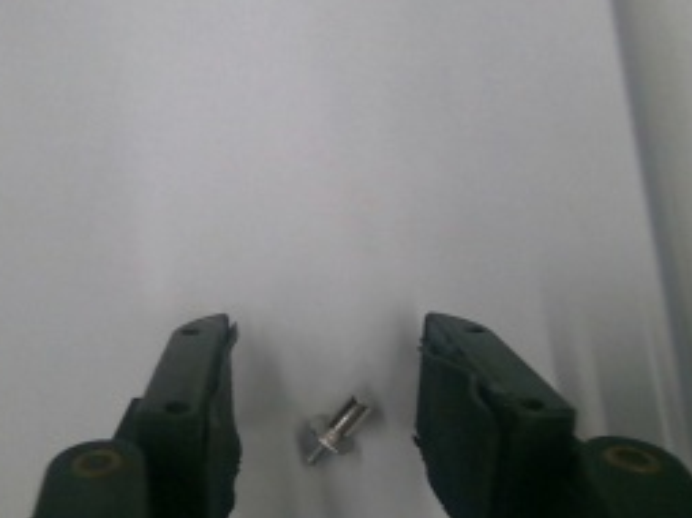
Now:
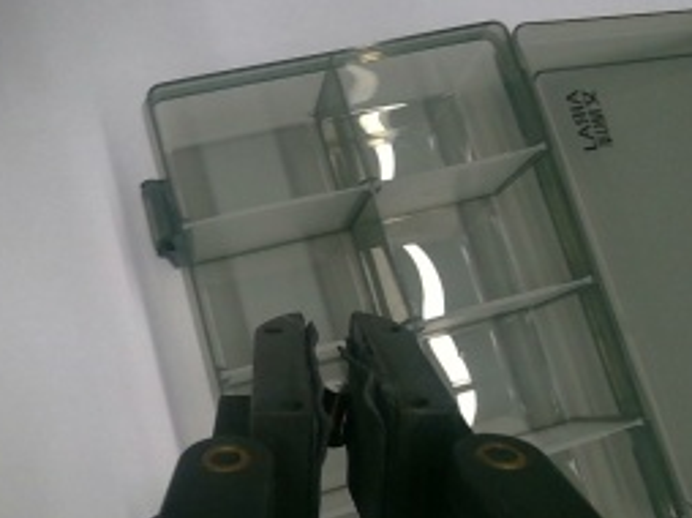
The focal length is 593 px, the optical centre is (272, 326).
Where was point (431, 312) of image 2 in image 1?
out of view
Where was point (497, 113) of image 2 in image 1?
out of view
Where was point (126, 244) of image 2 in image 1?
out of view
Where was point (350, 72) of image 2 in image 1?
out of view
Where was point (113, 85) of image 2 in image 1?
out of view
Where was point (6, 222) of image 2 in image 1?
out of view
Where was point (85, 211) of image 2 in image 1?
out of view
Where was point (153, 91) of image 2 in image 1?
out of view
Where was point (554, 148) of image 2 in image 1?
out of view
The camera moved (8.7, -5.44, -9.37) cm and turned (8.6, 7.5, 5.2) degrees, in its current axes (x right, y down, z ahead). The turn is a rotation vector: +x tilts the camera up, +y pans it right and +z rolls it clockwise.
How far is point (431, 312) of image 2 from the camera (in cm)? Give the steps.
Same point in image 1: out of view, so can't triangulate
Estimated depth: about 22.9 cm
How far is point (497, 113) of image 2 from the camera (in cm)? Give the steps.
Same point in image 1: out of view, so can't triangulate
Estimated depth: about 23.3 cm
